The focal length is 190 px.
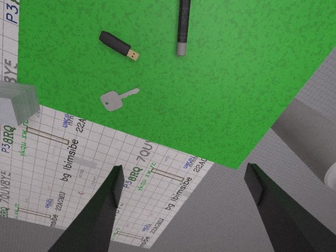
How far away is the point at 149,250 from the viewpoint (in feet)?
5.201

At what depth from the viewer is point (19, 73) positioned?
23.1 cm

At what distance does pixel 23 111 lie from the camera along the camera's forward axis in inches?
8.73

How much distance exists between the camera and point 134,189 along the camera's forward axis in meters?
0.337

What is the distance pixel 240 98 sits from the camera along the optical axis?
0.252 m

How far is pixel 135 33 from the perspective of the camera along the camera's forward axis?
0.211 metres

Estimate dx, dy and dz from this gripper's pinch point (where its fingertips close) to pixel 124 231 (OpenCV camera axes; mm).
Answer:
(-103, 194, 281)

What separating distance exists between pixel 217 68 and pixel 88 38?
0.153 m

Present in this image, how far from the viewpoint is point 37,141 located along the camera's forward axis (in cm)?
28.3

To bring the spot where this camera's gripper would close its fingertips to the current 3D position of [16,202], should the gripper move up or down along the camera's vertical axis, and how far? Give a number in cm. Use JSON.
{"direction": "down", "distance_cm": 11.1}

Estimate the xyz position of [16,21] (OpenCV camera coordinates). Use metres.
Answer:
(-0.163, -0.112, 0.204)

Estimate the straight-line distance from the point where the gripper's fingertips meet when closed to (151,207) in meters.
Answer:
0.276

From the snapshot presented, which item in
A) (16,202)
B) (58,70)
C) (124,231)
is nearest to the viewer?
(58,70)

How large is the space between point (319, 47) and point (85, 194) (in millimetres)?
409

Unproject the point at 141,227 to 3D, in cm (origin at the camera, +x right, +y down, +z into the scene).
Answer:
(-5.4, 21.1, 39.5)

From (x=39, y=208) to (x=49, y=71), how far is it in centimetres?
27.3

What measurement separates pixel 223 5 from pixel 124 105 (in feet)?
0.531

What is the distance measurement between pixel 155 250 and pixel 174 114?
1704mm

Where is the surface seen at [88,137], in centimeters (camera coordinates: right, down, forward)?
(-11.6, 1.6, 28.0)

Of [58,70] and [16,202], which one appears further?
[16,202]

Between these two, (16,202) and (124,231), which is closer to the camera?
(16,202)

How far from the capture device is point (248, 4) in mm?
199

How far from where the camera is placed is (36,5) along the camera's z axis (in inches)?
7.72

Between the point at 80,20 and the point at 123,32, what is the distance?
0.046m

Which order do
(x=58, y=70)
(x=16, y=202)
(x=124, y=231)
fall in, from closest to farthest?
(x=58, y=70) < (x=16, y=202) < (x=124, y=231)

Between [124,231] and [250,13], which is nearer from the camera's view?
[250,13]

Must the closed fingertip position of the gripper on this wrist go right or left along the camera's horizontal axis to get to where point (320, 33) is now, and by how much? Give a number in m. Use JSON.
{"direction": "right", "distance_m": 0.163}
